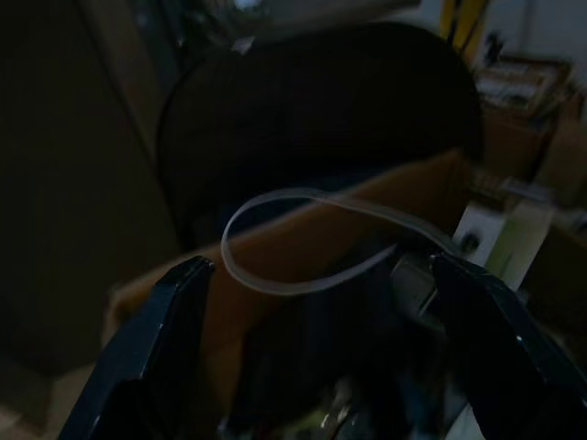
point [307, 60] depth estimate: 0.433 m.
distance from camera to point [443, 290]: 0.108 m.
point [443, 290] / point [537, 113] distance: 1.094 m.
dist point [516, 82] to point [120, 136]: 0.967 m.
point [120, 136] z-depth: 0.637 m.
camera range gap point [537, 113] over point [205, 110]: 0.552 m.
